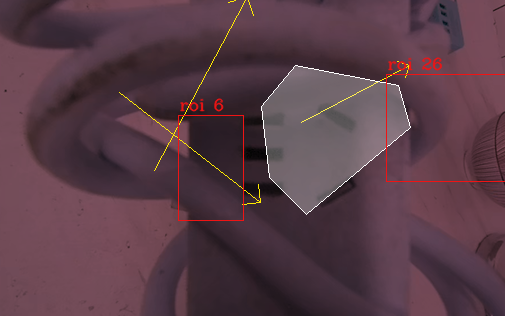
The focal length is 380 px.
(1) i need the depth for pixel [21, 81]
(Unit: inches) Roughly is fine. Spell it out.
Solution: Ten inches
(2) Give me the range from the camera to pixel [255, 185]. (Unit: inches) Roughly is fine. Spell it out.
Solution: Three inches
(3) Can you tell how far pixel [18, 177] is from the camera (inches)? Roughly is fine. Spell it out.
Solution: Nine inches
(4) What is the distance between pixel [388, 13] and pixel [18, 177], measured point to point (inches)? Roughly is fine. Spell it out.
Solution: Nine inches
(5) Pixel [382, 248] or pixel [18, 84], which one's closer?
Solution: Pixel [382, 248]
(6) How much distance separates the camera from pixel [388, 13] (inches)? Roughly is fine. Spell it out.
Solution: Three inches
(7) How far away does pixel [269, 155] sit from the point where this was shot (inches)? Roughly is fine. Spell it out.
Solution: Three inches
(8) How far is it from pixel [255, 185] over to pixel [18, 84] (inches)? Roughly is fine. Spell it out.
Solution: Nine inches
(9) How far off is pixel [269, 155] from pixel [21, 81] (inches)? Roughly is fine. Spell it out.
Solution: Nine inches
